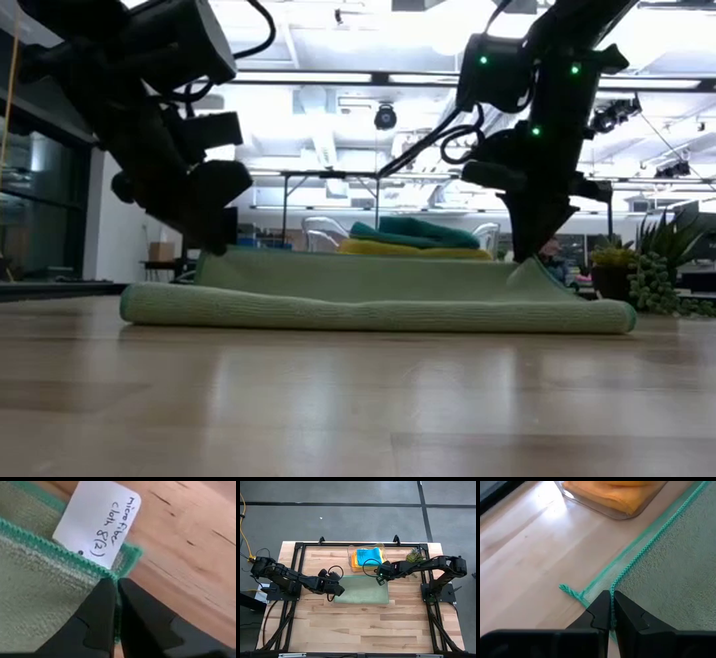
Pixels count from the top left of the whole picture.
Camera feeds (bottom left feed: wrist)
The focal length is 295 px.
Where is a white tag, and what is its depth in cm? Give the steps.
Location: (97, 521)
Opposite edges: (80, 555), (116, 481)
Size in the image = sqrt((116 - 80)^2 + (555 - 481)^2) = 82 px
Physical size ≈ 4.6 cm
Depth = focal length * physical size / size in the image = 295 * 4.6 / 82 = 16.5 cm
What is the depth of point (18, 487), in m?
0.164
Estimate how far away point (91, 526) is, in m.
0.166
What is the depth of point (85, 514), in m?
0.166
